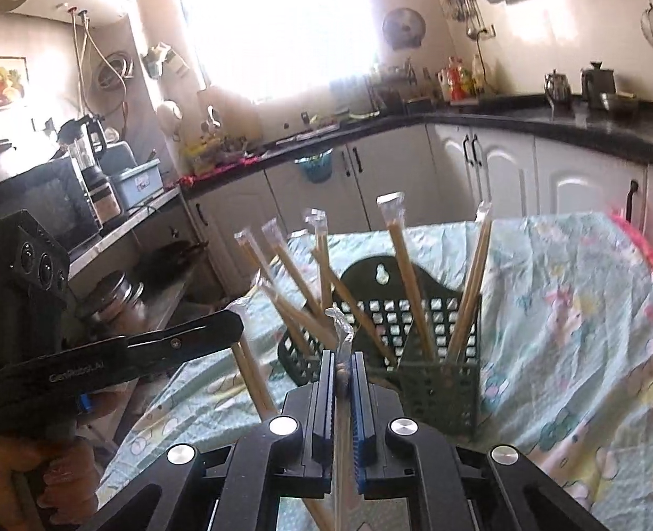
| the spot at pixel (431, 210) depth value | 1.66 m |
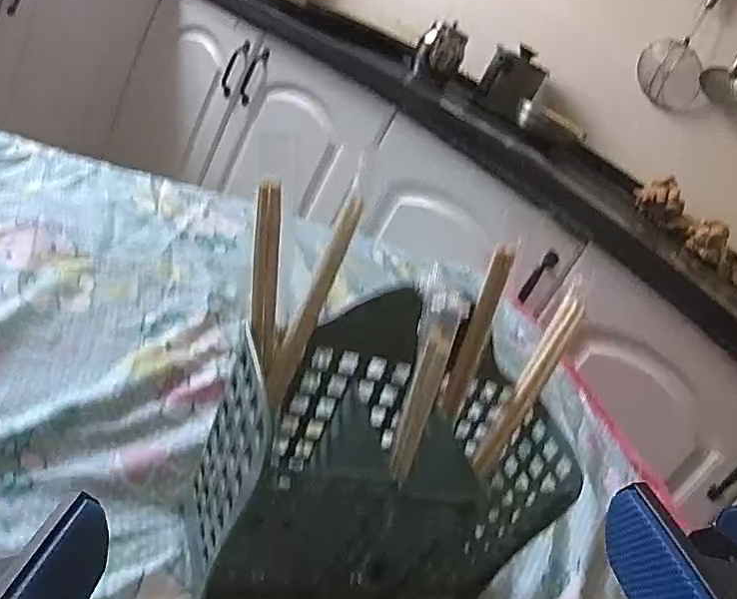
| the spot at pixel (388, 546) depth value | 0.28 m |
